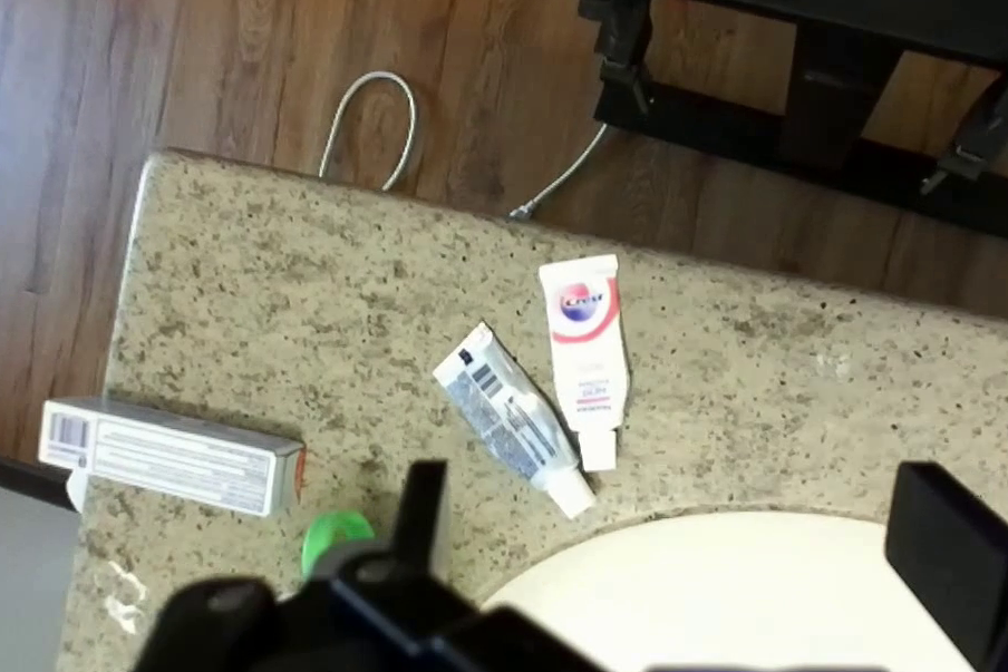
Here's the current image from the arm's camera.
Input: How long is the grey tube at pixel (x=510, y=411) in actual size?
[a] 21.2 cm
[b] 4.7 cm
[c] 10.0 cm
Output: c
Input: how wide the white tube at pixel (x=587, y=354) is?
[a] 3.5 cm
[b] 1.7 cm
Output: a
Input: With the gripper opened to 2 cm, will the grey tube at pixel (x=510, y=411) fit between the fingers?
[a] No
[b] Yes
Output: a
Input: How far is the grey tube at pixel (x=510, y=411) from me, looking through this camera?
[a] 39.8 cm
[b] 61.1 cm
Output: a
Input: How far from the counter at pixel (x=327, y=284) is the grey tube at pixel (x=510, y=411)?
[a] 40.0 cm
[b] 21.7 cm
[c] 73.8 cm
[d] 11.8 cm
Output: d
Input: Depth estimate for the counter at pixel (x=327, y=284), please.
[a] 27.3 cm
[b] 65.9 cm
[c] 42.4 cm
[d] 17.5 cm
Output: c
